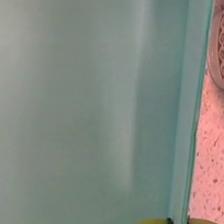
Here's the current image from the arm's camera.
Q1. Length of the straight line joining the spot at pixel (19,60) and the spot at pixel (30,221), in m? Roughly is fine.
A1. 0.06m.

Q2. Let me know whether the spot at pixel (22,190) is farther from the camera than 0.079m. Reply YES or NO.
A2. YES.

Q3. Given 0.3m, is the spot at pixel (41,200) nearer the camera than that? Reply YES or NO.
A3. YES.

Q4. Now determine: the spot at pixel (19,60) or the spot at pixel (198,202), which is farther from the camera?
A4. The spot at pixel (198,202).

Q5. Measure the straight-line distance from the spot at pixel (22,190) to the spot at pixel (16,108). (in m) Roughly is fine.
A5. 0.03m.

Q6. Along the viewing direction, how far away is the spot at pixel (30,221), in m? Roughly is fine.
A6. 0.17m.

